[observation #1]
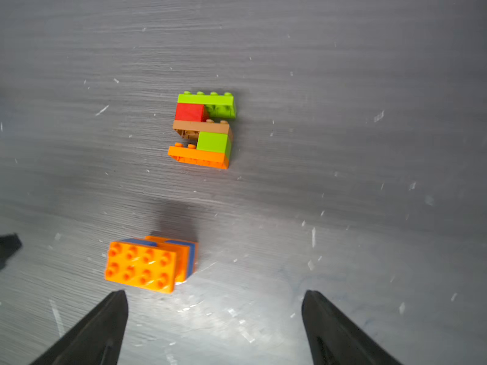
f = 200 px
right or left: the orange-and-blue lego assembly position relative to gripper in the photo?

left

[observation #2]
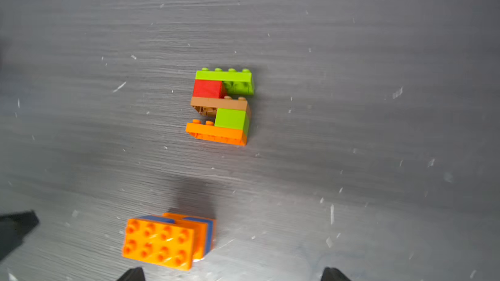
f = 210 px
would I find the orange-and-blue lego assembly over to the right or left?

left

